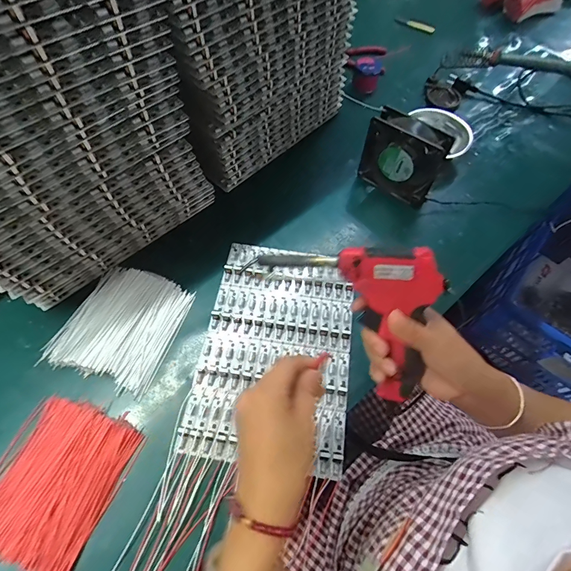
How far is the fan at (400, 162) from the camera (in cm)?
56.9
